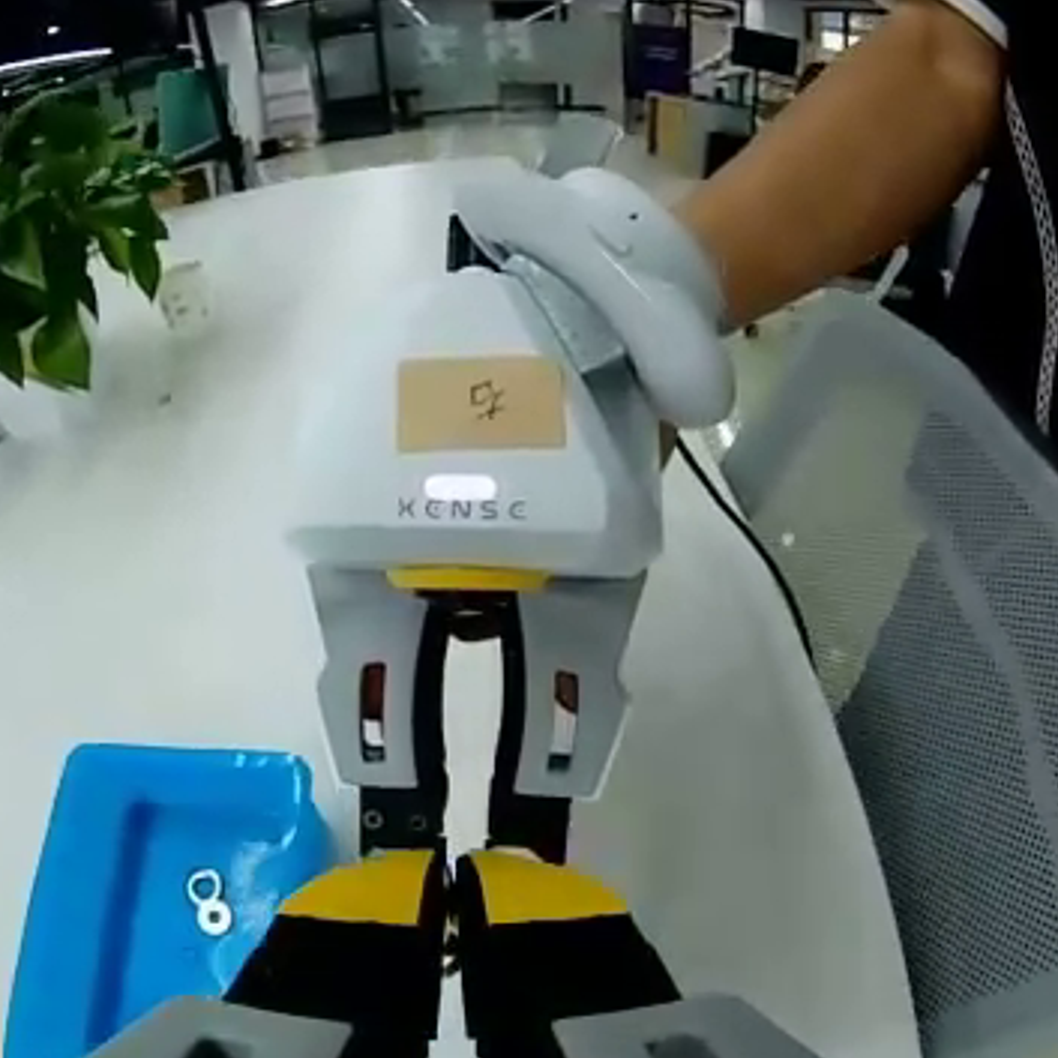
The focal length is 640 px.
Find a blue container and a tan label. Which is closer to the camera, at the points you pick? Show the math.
Blue container: at (118, 945), depth ≈ 22.8 cm
Tan label: at (451, 400), depth ≈ 9.5 cm
Comparison: 9.5 < 22.8
Closer: tan label
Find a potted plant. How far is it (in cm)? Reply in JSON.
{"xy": [52, 187], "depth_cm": 40.7}
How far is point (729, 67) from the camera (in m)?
3.576
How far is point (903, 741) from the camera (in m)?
0.272
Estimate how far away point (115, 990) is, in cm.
21.2
